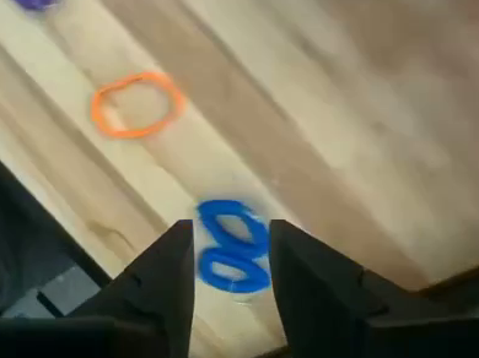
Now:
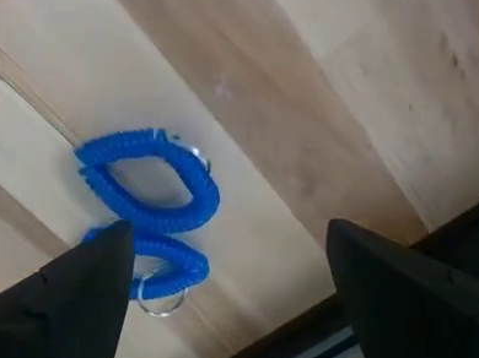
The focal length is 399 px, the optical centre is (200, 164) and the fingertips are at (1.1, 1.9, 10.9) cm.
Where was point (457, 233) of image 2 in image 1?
[449, 287]
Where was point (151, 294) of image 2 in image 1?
[237, 290]
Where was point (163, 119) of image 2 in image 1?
[243, 195]
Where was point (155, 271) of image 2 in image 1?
[239, 277]
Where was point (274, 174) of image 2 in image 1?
[312, 231]
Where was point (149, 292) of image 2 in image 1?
[236, 288]
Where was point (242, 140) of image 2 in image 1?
[290, 209]
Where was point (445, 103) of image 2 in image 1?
[429, 200]
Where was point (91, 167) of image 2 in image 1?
[205, 216]
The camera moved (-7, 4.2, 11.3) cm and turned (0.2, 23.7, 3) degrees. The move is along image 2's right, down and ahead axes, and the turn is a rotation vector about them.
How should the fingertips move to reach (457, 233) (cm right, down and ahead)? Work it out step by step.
Same point in image 1: (449, 287)
Lens distortion: small
Without the rotation = (449, 287) rotated by (-0.2, -23.7, -3) degrees = (263, 263)
Disparity in x = 263 - 457 = -194 px
Pixels from centre = 263 - 200 = 63 px
Depth = (focal length * move right - pixels from centre * move ahead) / disparity = (399 * (-7) - 63 * 11.3) / (-194) = (-2793 - 711.9) / (-194) = -3504.9 / (-194) = 18.1 cm
Right of the camera = (x - centre x) * depth / focal length = (457 - 200) * 18.1 / 399 = 11.7 cm
Down from the camera = (y - centre y) * depth / focal length = (233 - 164) * 18.1 / 399 = 3.1 cm
Offset = (right, down, depth) - fingertips = (11.7, 3.1, 18.1) - (1.1, 1.9, 10.9) = (10.6, 1.2, 7.2) cm
Between the fingers? no
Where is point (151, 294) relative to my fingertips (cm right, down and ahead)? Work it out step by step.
Same point in image 1: (237, 290)
Lens distortion: small
Without the rotation = (237, 290) rotated by (-0.2, -23.7, -3) degrees = (74, 300)
Disparity in x = 74 - 151 = -77 px
Pixels from centre = 74 - 200 = -126 px
Depth = (focal length * move right - pixels from centre * move ahead) / disparity = (399 * (-7) - (-126) * 11.3) / (-77) = (-2793 - (-1423.8)) / (-77) = -1369.2 / (-77) = 17.8 cm
Right of the camera = (x - centre x) * depth / focal length = (151 - 200) * 17.8 / 399 = -2.2 cm
Down from the camera = (y - centre y) * depth / focal length = (294 - 164) * 17.8 / 399 = 5.8 cm
Offset = (right, down, depth) - fingertips = (-2.2, 5.8, 17.8) - (1.1, 1.9, 10.9) = (-3.3, 3.9, 6.9) cm
Between the fingers? no
